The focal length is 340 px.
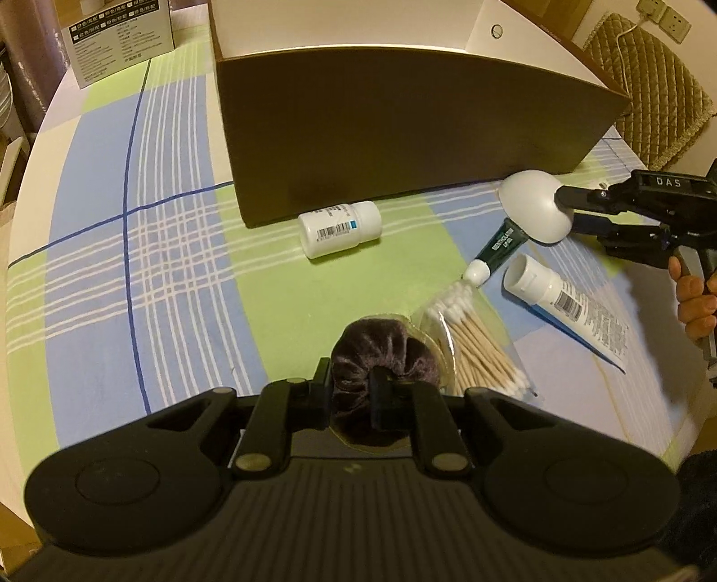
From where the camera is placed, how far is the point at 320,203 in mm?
211

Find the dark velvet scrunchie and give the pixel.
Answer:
(383,352)

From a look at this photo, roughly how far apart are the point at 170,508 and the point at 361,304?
0.509 feet

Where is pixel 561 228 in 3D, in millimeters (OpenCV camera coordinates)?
(162, -51, 227)

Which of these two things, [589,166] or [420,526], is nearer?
[420,526]

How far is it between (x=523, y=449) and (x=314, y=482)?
0.144 feet

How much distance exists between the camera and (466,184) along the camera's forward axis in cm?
24.9

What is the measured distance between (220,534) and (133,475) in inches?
0.95

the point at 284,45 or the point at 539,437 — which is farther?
the point at 284,45

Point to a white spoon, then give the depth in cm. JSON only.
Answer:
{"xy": [536, 206], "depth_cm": 22.8}

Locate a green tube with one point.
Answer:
(496, 249)

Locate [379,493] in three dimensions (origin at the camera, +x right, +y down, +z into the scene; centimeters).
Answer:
(0.4, 3.7, 5.2)

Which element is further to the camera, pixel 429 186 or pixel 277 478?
pixel 429 186

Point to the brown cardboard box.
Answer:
[404, 134]

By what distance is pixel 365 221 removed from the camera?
19.8cm

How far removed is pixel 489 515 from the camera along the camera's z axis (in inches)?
1.76

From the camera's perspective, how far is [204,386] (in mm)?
159

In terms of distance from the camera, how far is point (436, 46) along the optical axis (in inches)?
13.18

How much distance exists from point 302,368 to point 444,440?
11.1 centimetres

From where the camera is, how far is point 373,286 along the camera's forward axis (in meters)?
0.196

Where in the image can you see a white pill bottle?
(338, 228)

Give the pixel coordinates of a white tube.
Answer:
(568, 307)

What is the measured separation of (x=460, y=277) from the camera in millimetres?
209
